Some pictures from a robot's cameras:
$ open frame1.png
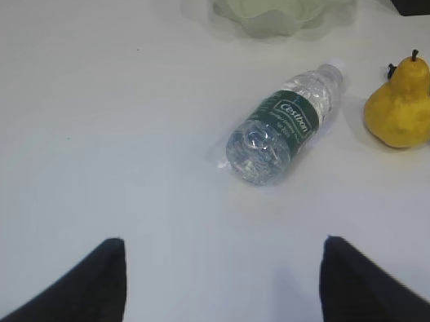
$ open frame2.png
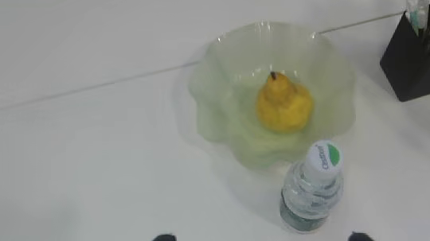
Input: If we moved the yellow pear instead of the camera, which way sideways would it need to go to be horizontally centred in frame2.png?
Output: Left.
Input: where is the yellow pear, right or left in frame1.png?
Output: Right.
